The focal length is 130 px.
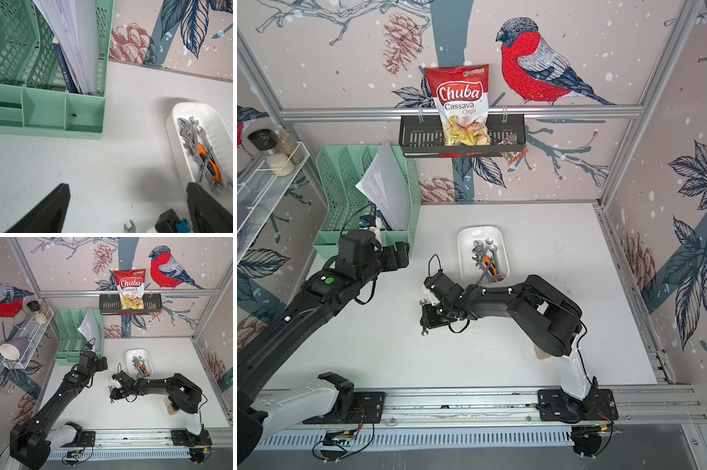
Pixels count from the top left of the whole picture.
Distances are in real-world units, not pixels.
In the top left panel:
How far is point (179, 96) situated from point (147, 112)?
0.518 ft

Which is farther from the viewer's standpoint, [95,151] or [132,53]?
[132,53]

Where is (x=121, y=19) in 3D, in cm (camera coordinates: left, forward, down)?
(-1.7, 42.6, -29.9)

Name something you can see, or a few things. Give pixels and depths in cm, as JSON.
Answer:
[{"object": "storage box", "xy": [227, 141], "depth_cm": 33.6}]

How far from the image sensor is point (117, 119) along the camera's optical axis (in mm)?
381

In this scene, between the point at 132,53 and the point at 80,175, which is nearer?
the point at 80,175

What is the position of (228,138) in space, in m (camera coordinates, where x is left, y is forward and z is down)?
(-0.311, 0.334, 0.057)

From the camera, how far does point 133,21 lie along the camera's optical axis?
42.8 cm

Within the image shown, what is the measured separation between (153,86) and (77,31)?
31.4 cm

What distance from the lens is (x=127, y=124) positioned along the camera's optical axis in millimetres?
379

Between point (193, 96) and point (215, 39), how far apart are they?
8.85 inches

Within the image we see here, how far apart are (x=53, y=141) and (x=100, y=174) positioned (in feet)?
0.45

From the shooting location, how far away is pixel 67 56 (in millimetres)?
224

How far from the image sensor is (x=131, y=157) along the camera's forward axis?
0.34 m

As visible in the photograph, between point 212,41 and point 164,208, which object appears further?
point 212,41

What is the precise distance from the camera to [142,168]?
0.33m

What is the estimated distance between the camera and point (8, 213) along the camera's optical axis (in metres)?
0.26

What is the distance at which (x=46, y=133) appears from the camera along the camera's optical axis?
1.033 feet
